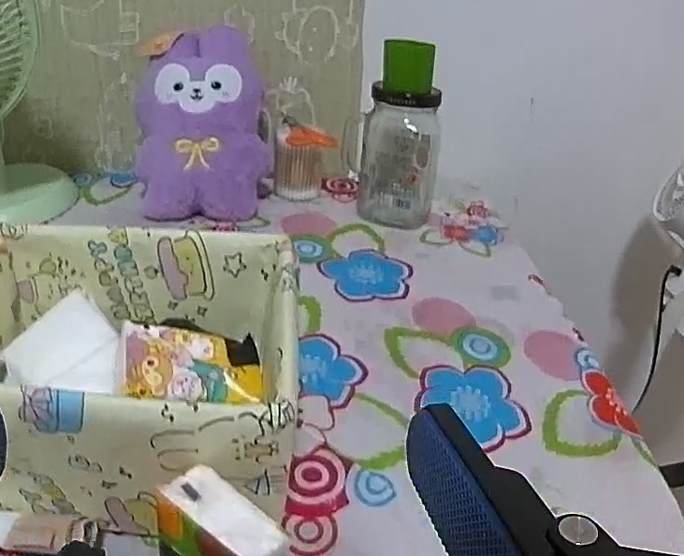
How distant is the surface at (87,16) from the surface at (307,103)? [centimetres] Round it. ~29 centimetres
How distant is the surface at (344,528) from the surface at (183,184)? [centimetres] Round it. ~39 centimetres
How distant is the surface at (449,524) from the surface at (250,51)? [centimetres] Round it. ~60 centimetres
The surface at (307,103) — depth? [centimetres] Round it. Estimated at 67 centimetres.
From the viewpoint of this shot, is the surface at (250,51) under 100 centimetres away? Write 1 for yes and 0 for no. 1
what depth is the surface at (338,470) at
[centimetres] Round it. It's roughly 32 centimetres from the lens.
